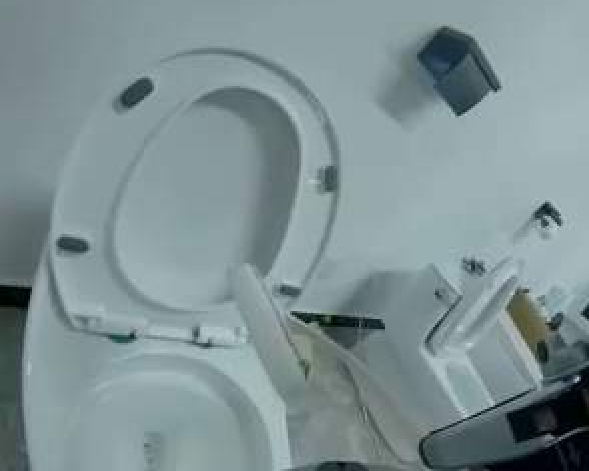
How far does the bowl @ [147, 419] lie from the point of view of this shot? About 51.1 cm
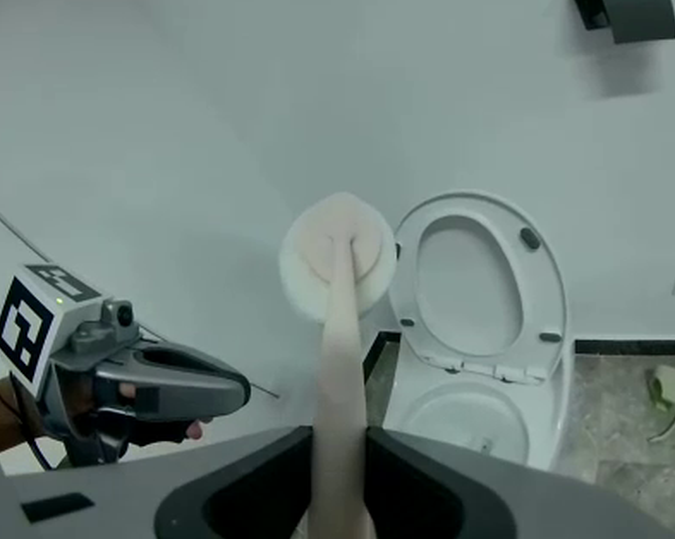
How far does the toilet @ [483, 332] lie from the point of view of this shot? About 50.2 cm
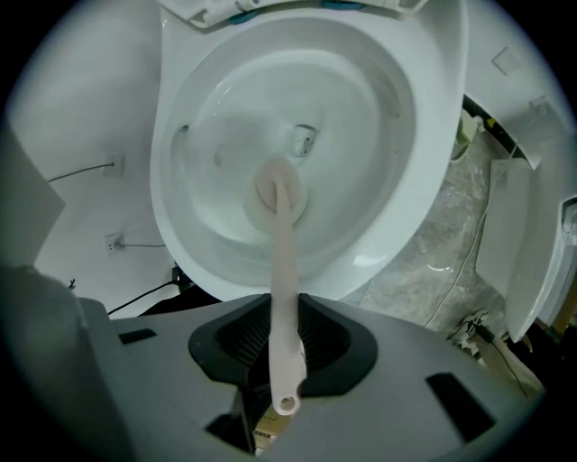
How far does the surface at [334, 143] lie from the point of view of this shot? About 20.3 cm
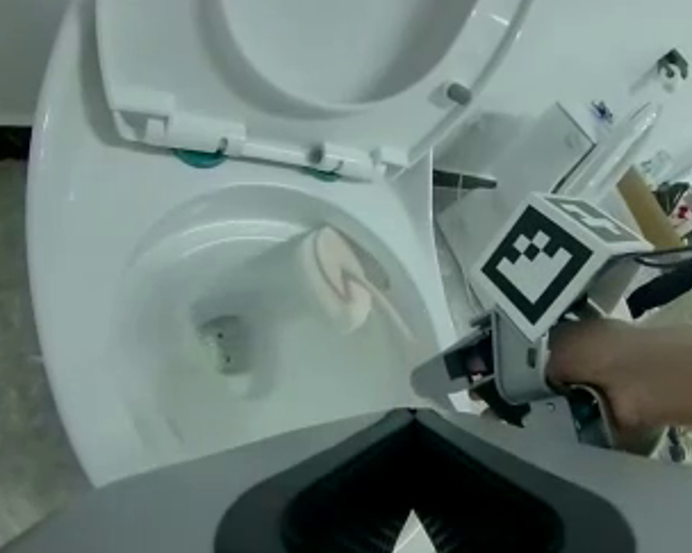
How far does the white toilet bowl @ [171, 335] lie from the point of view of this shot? About 35.2 cm
